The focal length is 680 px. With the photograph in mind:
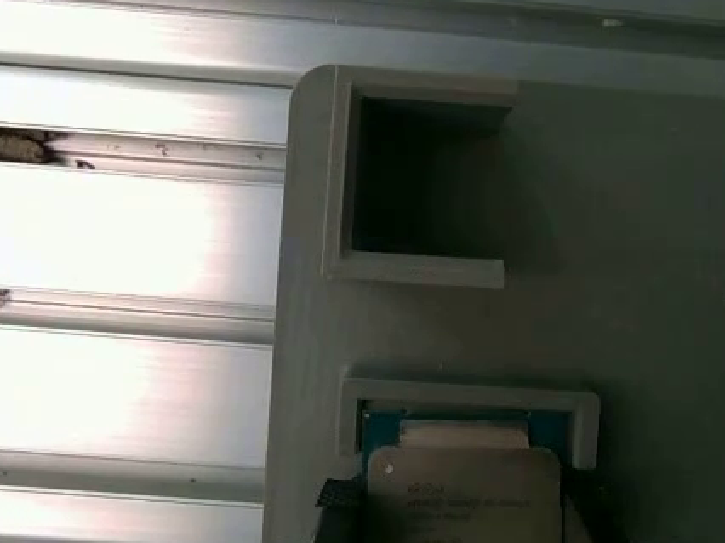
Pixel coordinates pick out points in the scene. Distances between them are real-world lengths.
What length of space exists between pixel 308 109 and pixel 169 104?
3.6cm

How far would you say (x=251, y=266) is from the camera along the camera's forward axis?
16.8 cm

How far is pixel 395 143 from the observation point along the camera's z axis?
0.16m

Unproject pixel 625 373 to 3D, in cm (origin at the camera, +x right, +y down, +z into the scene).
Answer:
(6.3, 2.5, 15.8)

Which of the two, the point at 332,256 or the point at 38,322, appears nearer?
the point at 332,256

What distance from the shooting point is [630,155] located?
154 mm

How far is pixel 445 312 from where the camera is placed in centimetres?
15.9

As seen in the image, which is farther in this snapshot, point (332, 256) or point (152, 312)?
point (152, 312)

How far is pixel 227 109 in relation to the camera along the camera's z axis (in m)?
0.17

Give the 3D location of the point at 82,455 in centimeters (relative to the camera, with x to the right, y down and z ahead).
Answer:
(-6.9, 4.5, 17.4)

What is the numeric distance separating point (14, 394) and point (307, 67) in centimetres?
10.8

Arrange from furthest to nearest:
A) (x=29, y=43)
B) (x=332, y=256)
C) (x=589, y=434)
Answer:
(x=29, y=43), (x=589, y=434), (x=332, y=256)

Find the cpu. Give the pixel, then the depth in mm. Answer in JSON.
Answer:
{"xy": [463, 520], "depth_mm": 143}

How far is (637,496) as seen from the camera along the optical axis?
16.0cm

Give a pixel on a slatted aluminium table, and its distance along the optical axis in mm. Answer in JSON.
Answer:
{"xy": [82, 237], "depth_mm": 170}

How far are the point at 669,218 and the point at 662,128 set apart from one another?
2.2cm

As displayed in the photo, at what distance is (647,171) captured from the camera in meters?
0.15

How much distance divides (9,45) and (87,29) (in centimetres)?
1.9

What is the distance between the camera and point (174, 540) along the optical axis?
0.572 feet
